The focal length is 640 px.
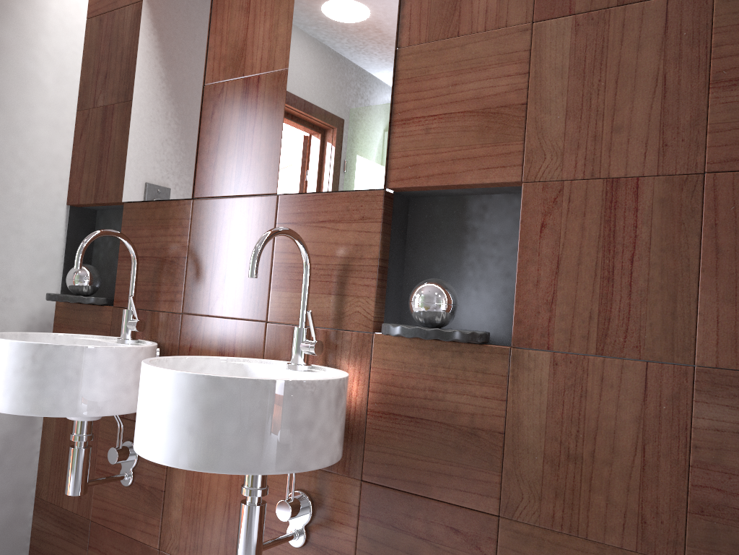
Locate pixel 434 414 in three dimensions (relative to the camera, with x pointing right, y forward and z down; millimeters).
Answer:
(131, 1298, 277)

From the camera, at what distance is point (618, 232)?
113 cm

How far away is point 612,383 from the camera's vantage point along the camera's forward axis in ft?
3.64

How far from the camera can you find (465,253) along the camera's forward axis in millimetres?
1420

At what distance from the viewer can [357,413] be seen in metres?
1.40

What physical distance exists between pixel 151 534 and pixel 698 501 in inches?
54.1

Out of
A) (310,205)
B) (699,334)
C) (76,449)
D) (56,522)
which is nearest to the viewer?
(699,334)

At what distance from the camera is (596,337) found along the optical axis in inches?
44.6

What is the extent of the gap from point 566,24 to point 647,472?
0.83 meters

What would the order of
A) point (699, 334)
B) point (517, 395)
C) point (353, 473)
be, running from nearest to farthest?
point (699, 334)
point (517, 395)
point (353, 473)

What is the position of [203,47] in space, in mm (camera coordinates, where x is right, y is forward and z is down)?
(-468, 1801, -647)

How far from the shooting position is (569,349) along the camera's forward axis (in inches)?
45.6

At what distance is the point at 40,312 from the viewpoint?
2.07 meters

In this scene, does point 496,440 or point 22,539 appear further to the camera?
point 22,539

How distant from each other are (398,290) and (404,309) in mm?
46

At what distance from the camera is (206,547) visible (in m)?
1.62

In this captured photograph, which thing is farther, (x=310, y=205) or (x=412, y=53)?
(x=310, y=205)

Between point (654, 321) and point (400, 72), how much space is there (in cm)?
75

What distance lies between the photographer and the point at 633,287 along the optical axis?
3.63 feet

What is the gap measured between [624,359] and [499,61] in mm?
632

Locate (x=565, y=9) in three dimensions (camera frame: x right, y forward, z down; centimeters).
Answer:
(37, 122, -51)

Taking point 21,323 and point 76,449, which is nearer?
point 76,449

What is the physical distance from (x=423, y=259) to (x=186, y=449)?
0.67 meters
